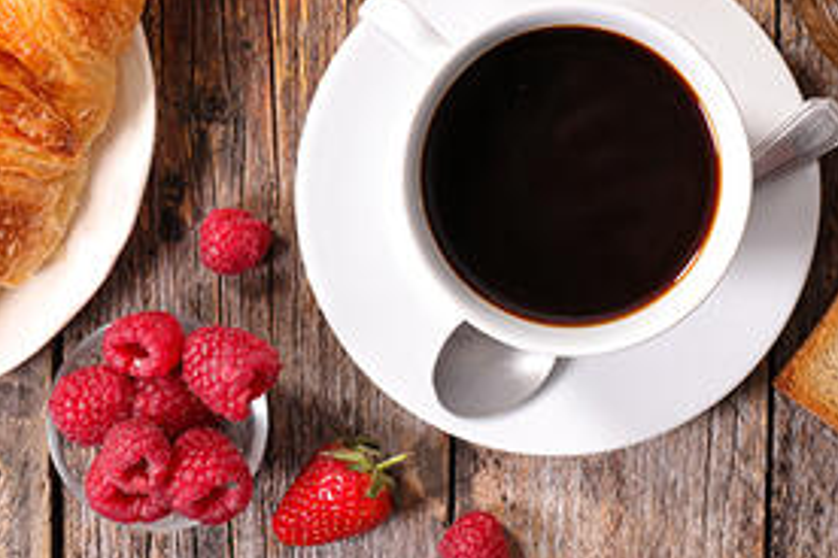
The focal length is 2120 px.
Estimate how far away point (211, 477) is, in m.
0.600
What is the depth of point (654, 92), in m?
0.561
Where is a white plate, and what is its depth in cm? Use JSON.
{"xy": [420, 319], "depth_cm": 60.2}
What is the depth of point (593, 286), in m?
0.565
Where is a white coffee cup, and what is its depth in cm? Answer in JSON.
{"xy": [566, 16], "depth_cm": 55.1}
